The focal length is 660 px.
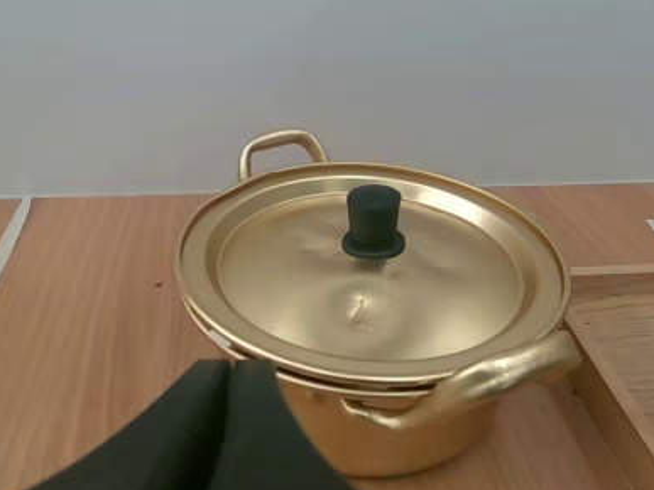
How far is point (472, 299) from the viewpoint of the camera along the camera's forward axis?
10.58 inches

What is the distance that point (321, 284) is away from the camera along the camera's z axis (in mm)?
272

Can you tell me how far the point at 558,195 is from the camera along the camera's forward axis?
0.505 meters

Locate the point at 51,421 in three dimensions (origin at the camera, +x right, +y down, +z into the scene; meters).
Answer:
(-0.126, 0.081, 0.298)

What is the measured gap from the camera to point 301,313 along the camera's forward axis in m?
0.261

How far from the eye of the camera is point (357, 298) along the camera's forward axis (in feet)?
0.872

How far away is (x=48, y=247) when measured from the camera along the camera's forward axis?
0.421m

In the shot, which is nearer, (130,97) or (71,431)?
(71,431)

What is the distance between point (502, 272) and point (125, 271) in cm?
23.0

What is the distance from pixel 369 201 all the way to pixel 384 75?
209 mm

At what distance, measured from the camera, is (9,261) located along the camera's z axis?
1.331ft

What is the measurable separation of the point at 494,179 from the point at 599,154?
8.3 cm

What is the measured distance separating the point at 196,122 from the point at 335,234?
205 mm

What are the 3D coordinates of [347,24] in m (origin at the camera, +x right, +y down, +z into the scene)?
(0.013, -0.148, 0.435)

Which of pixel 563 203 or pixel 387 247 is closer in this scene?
pixel 387 247

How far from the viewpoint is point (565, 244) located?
1.461 feet

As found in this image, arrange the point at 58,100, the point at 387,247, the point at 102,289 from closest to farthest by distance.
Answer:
the point at 387,247 → the point at 102,289 → the point at 58,100

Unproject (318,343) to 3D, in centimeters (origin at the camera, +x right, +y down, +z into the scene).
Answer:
(-0.3, 3.7, 24.8)

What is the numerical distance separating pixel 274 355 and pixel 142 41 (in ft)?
0.918

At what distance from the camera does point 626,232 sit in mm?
461

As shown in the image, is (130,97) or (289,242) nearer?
(289,242)

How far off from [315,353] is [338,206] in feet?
0.362

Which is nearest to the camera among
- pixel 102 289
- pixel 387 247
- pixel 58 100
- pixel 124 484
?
pixel 124 484
